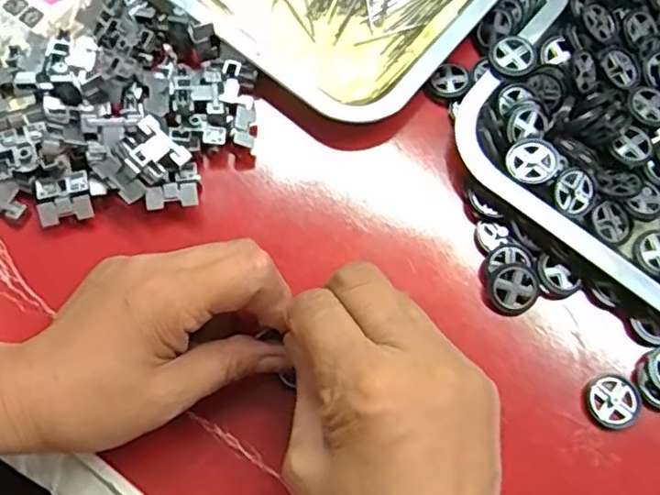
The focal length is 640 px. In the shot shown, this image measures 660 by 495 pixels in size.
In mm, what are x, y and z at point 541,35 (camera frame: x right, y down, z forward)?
(128, -129, 387)

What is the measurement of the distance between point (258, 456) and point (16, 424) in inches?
4.56

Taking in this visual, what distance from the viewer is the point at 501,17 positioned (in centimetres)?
39.1

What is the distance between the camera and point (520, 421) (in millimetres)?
334

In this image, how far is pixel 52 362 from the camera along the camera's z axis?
0.276 m

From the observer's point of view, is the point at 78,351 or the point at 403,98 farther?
the point at 403,98

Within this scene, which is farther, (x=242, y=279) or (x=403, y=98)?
(x=403, y=98)

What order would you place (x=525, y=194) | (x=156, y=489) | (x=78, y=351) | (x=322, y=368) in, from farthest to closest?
1. (x=525, y=194)
2. (x=156, y=489)
3. (x=78, y=351)
4. (x=322, y=368)

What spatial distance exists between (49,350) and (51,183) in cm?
11.3

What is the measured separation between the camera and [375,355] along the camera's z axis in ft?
0.755

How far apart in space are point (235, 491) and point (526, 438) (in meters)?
0.152

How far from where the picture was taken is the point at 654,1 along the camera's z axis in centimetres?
39.9

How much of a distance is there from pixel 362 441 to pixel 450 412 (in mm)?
34

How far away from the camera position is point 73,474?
1.036ft

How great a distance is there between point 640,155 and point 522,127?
0.227 feet

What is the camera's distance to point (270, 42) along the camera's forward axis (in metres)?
0.402

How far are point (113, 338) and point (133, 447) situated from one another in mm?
80

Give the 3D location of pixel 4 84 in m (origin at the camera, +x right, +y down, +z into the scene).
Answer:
(-0.196, -0.098, 0.383)

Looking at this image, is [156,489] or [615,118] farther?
[615,118]

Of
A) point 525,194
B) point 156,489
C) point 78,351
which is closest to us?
point 78,351

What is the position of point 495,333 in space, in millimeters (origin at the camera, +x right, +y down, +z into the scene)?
(91, 47, 350)

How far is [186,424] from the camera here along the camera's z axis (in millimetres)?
328

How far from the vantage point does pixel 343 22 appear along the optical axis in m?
0.407
